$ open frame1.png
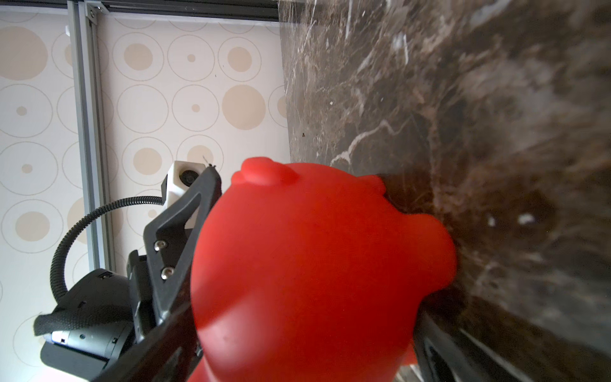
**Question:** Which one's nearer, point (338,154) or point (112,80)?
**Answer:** point (338,154)

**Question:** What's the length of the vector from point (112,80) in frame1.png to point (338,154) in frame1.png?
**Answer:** approx. 58 centimeters

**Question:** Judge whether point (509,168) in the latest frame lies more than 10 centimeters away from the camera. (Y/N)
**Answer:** N

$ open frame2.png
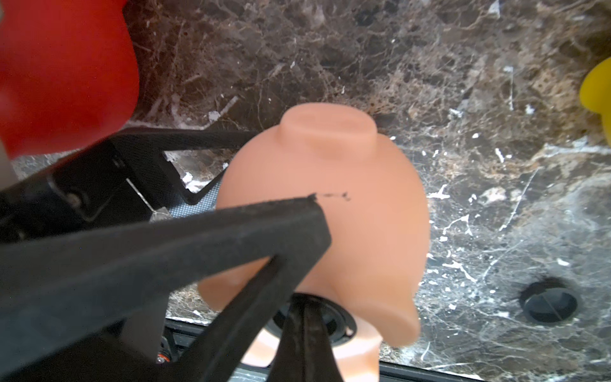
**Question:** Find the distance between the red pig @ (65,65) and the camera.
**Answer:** approx. 10 centimeters

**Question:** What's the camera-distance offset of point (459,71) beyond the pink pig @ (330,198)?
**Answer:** approx. 6 centimeters

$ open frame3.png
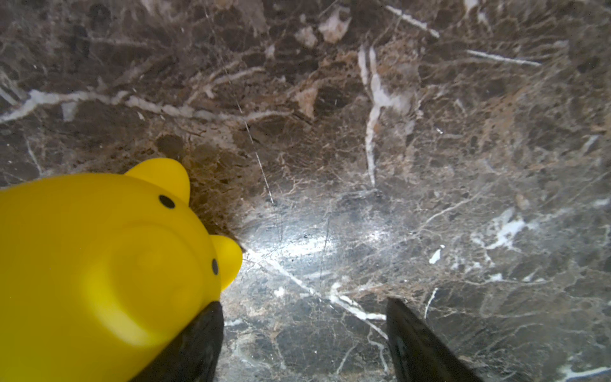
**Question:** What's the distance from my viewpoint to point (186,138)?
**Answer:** approx. 13 centimeters

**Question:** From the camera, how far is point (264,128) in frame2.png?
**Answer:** approx. 16 centimeters

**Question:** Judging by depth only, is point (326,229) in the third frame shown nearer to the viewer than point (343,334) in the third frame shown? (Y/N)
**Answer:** Y

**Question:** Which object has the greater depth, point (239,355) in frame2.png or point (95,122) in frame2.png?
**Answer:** point (95,122) in frame2.png

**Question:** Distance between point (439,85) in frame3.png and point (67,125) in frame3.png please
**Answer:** approx. 21 centimeters

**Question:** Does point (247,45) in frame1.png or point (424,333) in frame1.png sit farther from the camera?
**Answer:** point (247,45) in frame1.png

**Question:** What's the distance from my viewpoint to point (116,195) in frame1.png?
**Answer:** approx. 48 centimeters

